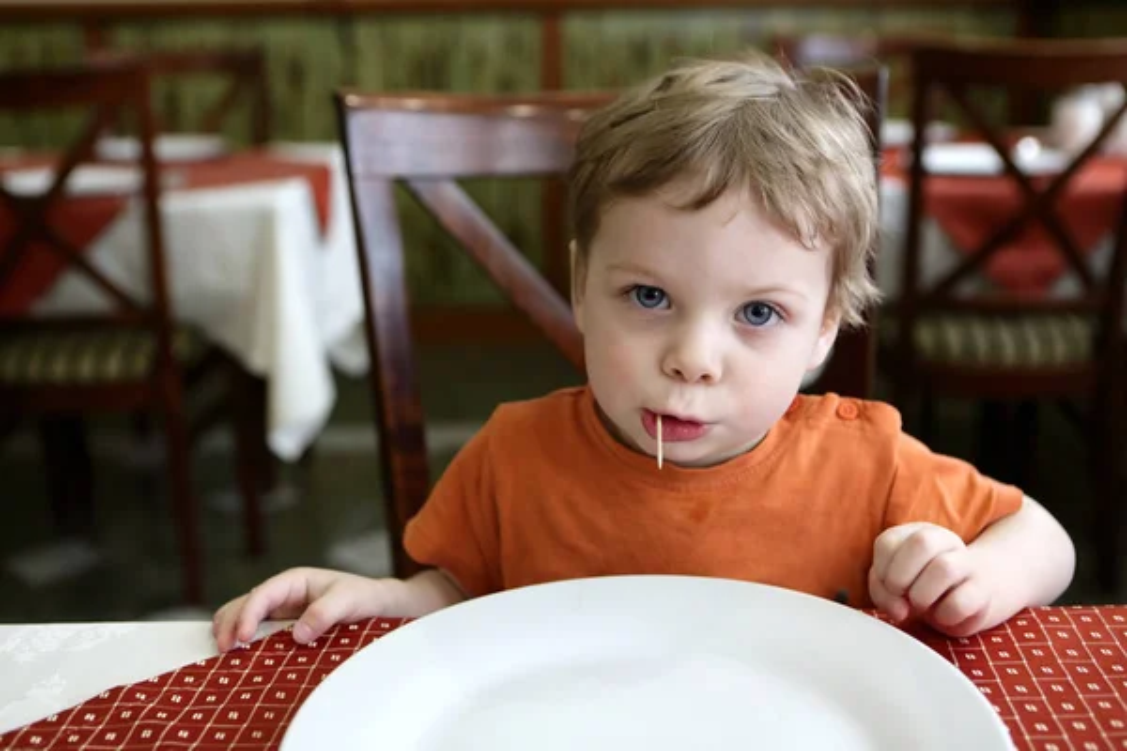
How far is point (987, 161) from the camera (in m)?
2.26
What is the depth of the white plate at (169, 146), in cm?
270.1
